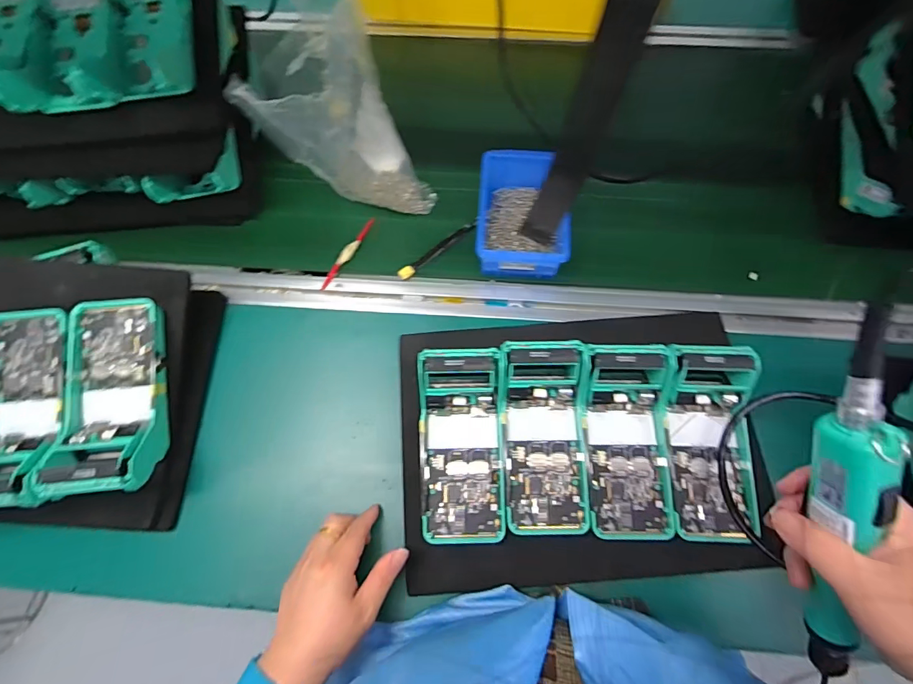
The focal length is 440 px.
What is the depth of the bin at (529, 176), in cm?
50.9
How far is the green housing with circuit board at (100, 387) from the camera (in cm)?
40.9
